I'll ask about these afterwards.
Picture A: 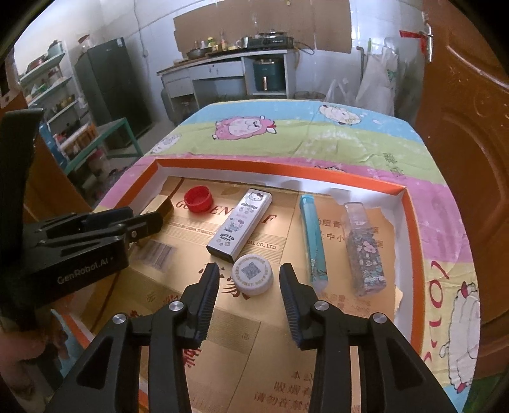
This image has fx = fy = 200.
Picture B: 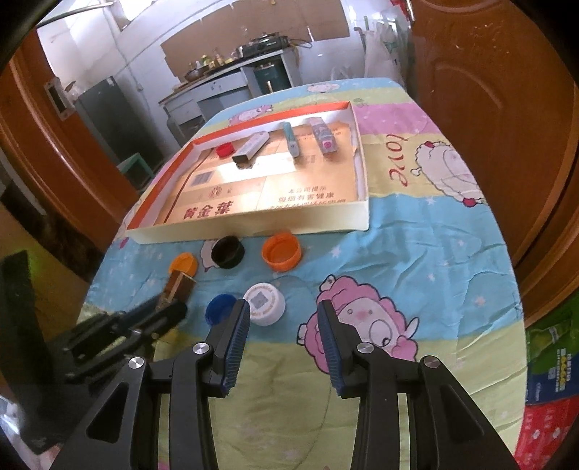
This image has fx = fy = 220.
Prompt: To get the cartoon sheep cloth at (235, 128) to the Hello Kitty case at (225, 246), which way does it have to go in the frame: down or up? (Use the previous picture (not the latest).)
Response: down

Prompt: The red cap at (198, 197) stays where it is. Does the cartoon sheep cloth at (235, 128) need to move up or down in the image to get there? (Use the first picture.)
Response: down

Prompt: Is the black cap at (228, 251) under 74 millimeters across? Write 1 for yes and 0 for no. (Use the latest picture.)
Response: 1

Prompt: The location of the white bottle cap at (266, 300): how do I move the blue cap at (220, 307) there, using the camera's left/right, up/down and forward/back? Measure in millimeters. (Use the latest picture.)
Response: 38 to the right, 9 up, 12 back

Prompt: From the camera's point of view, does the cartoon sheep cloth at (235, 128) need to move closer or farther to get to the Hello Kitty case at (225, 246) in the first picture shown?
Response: closer

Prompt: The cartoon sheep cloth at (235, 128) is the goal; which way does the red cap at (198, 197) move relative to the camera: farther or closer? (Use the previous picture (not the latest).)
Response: farther

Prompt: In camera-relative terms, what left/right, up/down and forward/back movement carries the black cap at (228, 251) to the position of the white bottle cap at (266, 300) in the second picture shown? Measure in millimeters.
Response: 39 to the right, 33 down, 48 back

